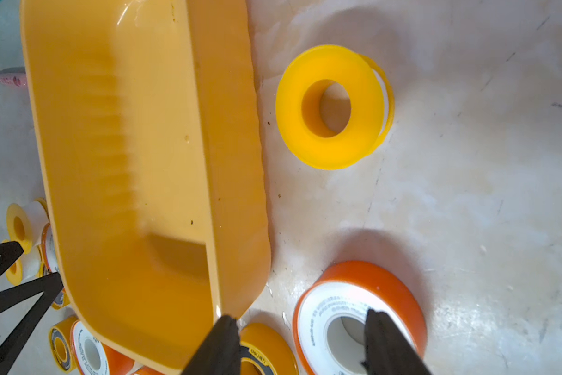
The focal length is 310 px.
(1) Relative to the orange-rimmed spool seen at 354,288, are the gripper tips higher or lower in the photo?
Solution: lower
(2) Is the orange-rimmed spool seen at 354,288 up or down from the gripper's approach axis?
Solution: down
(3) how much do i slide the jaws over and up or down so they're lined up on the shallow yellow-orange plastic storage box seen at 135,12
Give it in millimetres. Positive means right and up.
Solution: (-138, +72)
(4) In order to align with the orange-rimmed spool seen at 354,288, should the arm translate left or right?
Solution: right
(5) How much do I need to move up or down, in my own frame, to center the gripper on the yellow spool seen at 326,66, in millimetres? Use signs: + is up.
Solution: +56
